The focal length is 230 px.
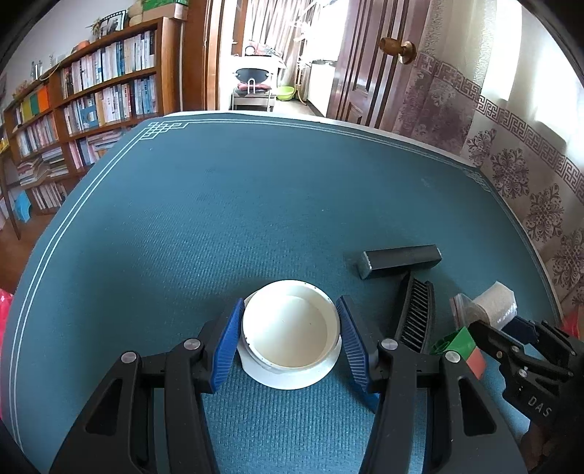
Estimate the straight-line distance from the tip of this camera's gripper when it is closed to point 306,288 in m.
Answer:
0.02

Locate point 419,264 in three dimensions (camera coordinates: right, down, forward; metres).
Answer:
(0.107, 0.017, 0.161)

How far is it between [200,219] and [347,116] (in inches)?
36.82

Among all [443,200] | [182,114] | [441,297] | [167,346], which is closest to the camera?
[167,346]

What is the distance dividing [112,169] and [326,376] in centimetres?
32.6

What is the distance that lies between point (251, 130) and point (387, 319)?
0.987 ft

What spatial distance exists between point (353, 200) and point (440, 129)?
1.367ft

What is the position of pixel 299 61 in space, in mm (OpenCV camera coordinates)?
(212, -3551, 3298)

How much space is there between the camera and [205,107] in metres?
1.02

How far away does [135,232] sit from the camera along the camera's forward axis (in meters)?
0.16

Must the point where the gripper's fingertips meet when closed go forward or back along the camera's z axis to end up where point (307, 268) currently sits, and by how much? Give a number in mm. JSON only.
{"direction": "forward", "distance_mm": 32}

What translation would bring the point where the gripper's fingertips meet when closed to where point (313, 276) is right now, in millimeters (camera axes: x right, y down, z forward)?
(18, -11, 29)

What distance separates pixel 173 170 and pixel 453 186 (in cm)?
41.7

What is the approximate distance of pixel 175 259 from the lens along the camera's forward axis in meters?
0.15

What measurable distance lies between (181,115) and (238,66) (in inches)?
106.95

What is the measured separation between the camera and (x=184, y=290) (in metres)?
0.14

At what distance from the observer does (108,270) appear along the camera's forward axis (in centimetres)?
13.5

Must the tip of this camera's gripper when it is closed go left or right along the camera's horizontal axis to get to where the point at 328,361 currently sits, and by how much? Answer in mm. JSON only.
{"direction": "right", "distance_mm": 21}

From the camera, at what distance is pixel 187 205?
189 millimetres

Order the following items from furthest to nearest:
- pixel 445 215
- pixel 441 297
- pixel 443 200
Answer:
pixel 443 200
pixel 445 215
pixel 441 297

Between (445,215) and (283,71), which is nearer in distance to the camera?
(445,215)

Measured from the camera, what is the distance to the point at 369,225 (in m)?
0.20

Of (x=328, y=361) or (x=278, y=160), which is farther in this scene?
(x=278, y=160)

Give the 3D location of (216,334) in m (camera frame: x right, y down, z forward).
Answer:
(-0.030, 0.038, 0.084)

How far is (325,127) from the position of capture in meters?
0.35

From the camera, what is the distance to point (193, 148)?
0.25 metres

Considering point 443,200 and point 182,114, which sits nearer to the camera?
point 443,200
